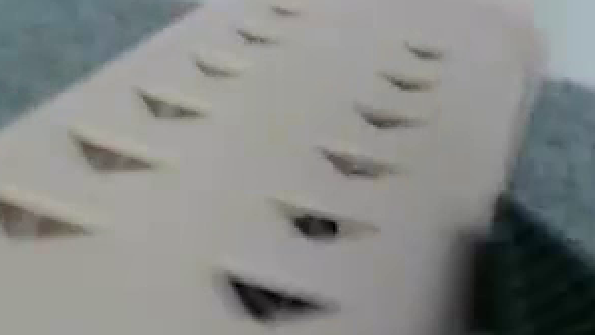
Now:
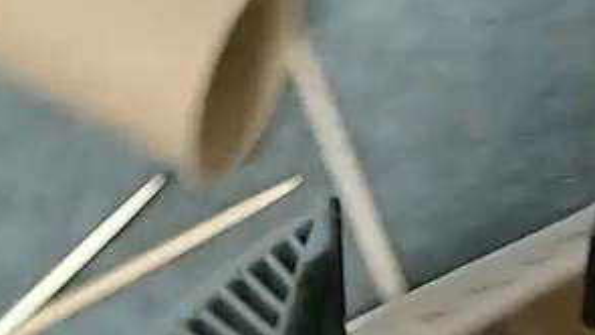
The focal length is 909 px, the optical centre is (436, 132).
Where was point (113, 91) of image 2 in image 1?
out of view
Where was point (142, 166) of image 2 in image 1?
out of view
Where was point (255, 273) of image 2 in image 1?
on the gripper
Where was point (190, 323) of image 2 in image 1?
on the gripper
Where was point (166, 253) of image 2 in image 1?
out of view
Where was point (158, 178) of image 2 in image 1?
out of view
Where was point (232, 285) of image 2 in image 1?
on the gripper
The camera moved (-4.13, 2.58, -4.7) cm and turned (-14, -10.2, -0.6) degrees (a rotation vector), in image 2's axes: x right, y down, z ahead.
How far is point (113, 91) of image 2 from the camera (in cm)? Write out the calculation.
Same point in image 1: out of view, so can't triangulate
Estimated depth ≈ 27.3 cm
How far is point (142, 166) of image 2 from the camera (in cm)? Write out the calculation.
Same point in image 1: out of view, so can't triangulate
Estimated depth ≈ 31.5 cm
